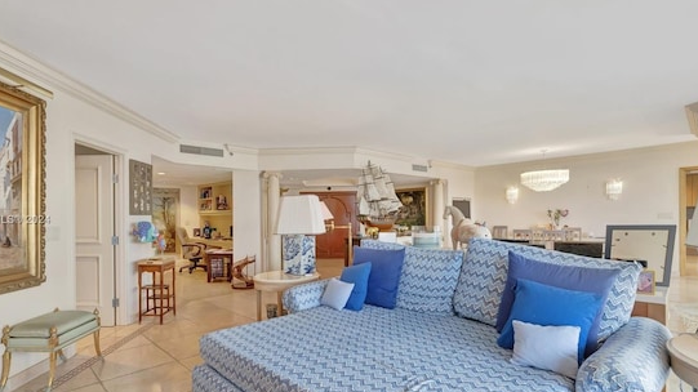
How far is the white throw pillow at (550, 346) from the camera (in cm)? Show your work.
Edges: (512, 350), (578, 350)
Actual span ≈ 31.4 cm
Span in the image = 578 - 512 = 66 px
Focal length ≈ 350 px
Depth = focal length × actual span / span in the image = 350 × 31.4 / 66 = 166.5 cm
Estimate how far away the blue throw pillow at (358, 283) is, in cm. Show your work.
Edges: (358, 263), (349, 310)
Actual span ≈ 37.9 cm
Span in the image = √((358 - 349)² + (310 - 263)²) = 48 px
Depth = focal length × actual span / span in the image = 350 × 37.9 / 48 = 276.4 cm
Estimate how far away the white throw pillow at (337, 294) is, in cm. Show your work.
Edges: (341, 280), (332, 308)
Actual span ≈ 23.2 cm
Span in the image = √((341 - 332)² + (308 - 280)²) = 29 px
Depth = focal length × actual span / span in the image = 350 × 23.2 / 29 = 280.0 cm
